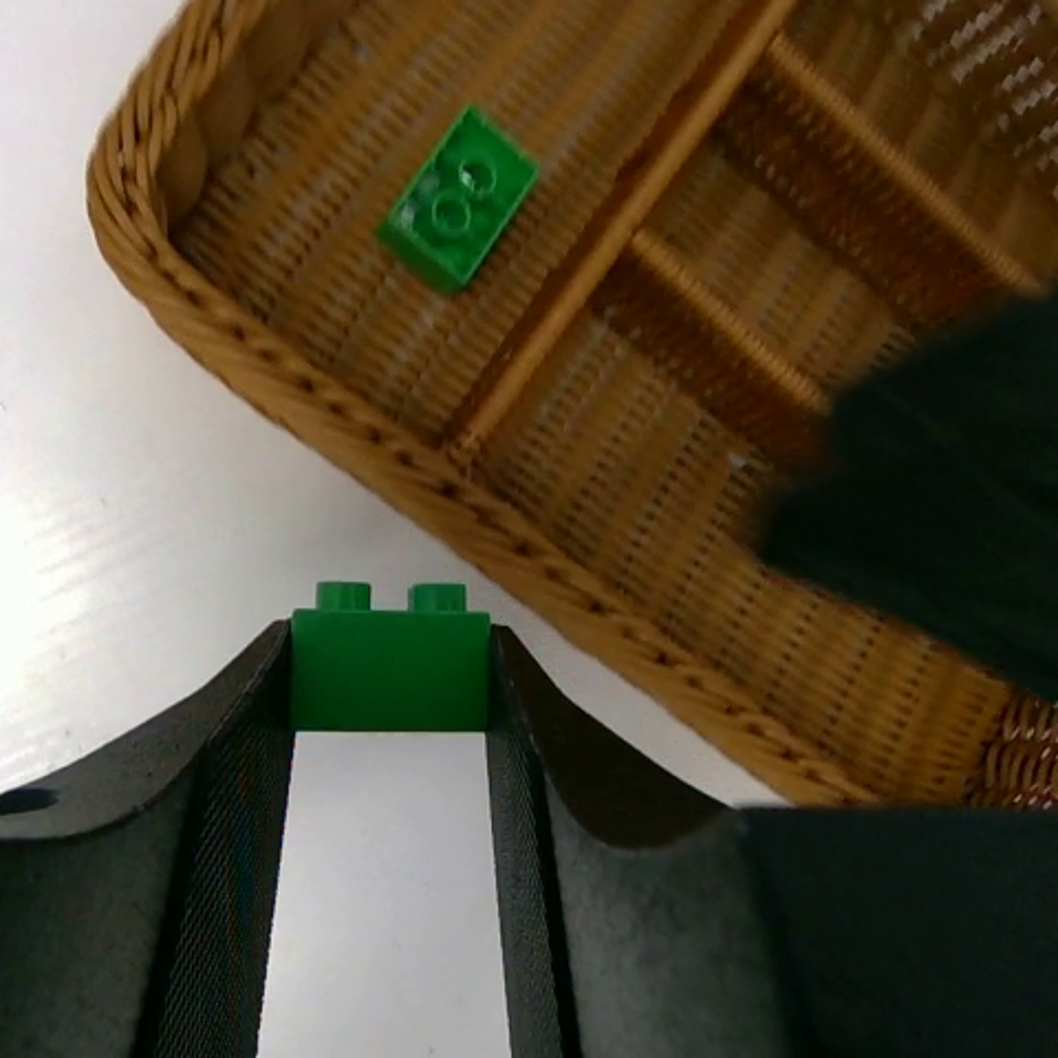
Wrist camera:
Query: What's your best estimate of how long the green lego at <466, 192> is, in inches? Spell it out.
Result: Two inches.
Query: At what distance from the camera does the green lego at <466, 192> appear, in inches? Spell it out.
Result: Eleven inches.
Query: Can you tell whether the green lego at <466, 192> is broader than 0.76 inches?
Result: Yes.
